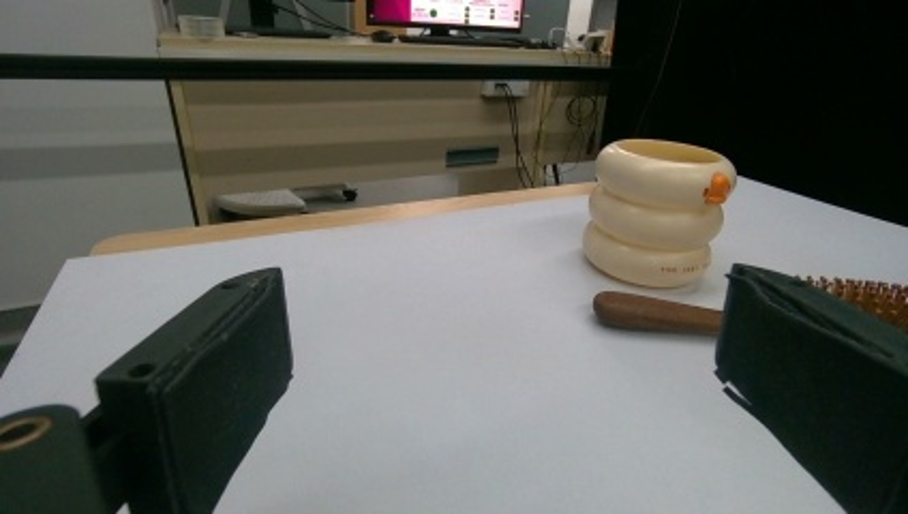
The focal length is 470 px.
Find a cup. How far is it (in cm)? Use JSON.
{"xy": [656, 215], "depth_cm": 33.3}
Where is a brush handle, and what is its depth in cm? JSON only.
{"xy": [654, 313], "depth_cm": 29.9}
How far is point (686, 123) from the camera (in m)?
1.272
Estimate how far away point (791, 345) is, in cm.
7.3
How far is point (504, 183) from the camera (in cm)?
177.7
